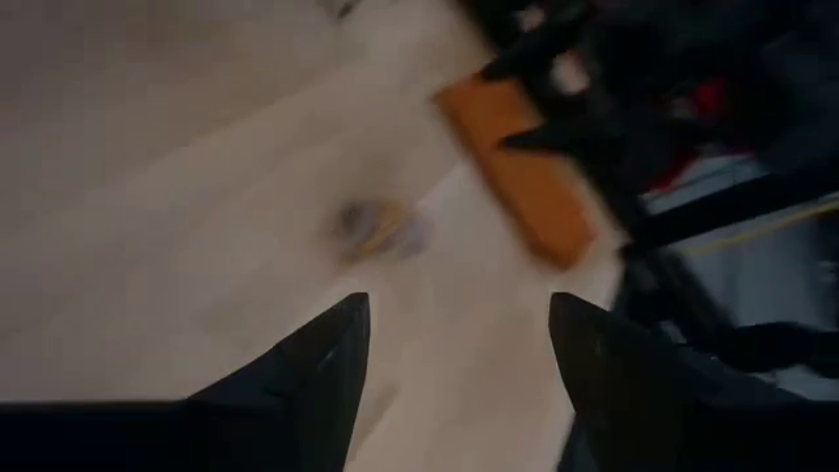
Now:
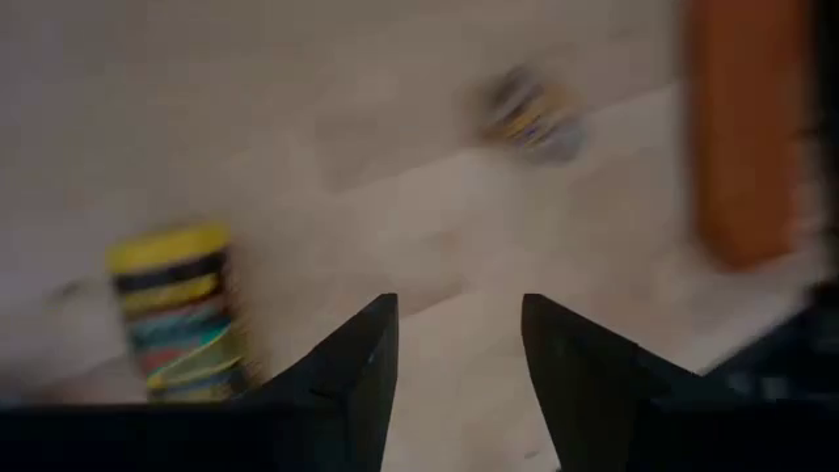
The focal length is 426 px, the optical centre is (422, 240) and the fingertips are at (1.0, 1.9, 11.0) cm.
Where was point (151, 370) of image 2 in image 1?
out of view
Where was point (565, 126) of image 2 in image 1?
[409, 225]
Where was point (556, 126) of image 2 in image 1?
[402, 228]
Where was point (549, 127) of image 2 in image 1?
[399, 230]
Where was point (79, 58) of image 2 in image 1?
out of view
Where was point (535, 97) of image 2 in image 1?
[382, 215]
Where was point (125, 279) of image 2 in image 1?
out of view
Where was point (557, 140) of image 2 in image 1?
[411, 237]
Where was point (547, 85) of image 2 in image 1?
[385, 204]
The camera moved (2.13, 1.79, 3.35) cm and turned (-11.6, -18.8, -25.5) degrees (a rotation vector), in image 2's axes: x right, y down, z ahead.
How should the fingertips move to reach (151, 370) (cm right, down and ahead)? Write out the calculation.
Same point in image 1: out of view, so can't triangulate
Estimated depth: about 19.2 cm
Right of the camera: about -12.4 cm
Down from the camera: about 5.9 cm
From the fingertips = (right, down, depth) - fingertips = (-12.4, 5.9, 19.2) - (1.0, 1.9, 11.0) = (-13.4, 4.0, 8.2) cm
Would the fingertips close on that exact spot? no
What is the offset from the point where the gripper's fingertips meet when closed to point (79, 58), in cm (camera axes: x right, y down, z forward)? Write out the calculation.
Same point in image 1: out of view, so can't triangulate
Estimated depth: about 19.1 cm
Right of the camera: about -15.6 cm
Down from the camera: about -8.3 cm
From the fingertips = (right, down, depth) - fingertips = (-15.6, -8.3, 19.1) - (1.0, 1.9, 11.0) = (-16.6, -10.2, 8.1) cm
Would the fingertips close on that exact spot? no
